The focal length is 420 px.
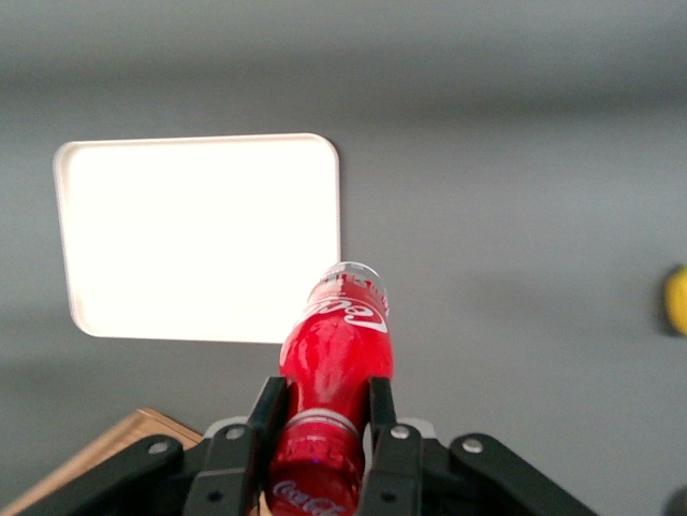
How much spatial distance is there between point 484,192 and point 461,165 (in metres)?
0.044

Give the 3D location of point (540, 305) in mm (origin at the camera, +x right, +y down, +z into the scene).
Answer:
(239, 59, 513)

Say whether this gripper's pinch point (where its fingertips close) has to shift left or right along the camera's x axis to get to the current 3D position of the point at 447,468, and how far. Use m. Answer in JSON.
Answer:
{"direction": "right", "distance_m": 0.034}

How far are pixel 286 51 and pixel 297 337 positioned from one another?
1.464 feet

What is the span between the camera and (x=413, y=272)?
52.3cm

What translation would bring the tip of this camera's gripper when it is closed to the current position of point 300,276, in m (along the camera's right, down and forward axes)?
(-0.053, -0.030, 0.384)

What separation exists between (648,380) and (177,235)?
63.0cm

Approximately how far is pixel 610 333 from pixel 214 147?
549mm

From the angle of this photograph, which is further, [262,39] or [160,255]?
[160,255]

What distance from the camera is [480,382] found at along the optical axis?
21.03 inches

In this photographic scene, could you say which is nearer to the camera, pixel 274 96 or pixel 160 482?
pixel 160 482

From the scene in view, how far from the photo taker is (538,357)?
20.56 inches

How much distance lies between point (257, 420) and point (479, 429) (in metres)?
0.503

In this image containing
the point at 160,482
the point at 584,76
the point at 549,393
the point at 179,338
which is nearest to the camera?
the point at 160,482

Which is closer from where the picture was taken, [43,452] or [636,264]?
[636,264]

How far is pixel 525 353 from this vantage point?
523 mm

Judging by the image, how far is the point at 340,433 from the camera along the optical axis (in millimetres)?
120

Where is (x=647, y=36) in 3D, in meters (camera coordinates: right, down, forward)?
(0.335, -0.249, 0.459)

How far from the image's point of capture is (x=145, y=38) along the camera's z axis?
514 millimetres

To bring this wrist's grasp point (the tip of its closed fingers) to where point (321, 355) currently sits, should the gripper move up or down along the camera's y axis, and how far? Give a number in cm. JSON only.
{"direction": "up", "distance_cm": 1.9}

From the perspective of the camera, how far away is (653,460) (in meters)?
0.526

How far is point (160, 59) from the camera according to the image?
516 mm

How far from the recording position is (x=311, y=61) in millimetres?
499

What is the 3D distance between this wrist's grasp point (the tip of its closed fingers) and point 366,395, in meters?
0.023

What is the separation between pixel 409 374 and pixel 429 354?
0.127 feet

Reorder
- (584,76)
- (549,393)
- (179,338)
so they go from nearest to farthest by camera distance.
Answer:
1. (584,76)
2. (549,393)
3. (179,338)

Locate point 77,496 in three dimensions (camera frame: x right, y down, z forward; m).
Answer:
(-0.057, 0.050, 0.086)
